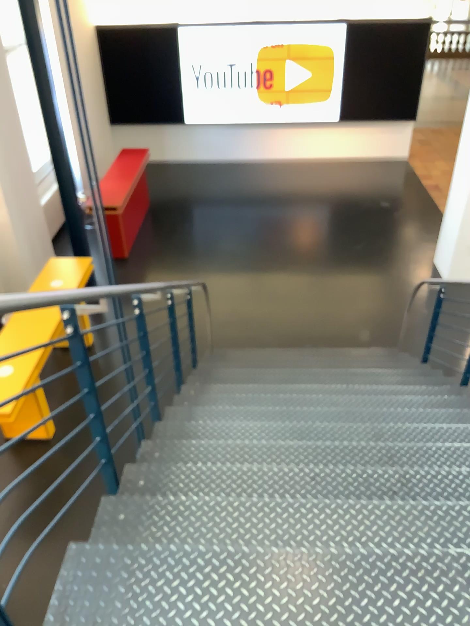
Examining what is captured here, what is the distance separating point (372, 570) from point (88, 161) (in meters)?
1.81

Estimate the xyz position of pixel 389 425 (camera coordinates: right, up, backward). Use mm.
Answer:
(852, -655, -2904)

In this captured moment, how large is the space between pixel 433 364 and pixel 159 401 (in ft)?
8.52

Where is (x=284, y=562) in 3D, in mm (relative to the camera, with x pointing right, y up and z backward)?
(148, -758, -1564)

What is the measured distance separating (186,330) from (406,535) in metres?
2.84

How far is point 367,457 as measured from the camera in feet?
7.96

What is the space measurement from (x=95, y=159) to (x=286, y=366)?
2896 millimetres

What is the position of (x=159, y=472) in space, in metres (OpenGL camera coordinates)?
(-0.33, -0.72, -2.30)

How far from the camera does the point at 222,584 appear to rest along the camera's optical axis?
58.9 inches

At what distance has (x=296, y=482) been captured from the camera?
217 centimetres

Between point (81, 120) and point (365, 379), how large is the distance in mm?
2971

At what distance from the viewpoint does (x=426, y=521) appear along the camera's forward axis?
1.81 meters

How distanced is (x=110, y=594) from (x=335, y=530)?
2.42ft

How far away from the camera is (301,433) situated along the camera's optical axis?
2.80 metres

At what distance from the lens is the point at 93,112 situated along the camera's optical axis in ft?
6.97

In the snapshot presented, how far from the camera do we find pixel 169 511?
6.31ft

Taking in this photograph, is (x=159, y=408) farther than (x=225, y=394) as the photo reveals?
No

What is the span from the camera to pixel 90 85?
210cm

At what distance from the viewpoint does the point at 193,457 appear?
8.09 feet
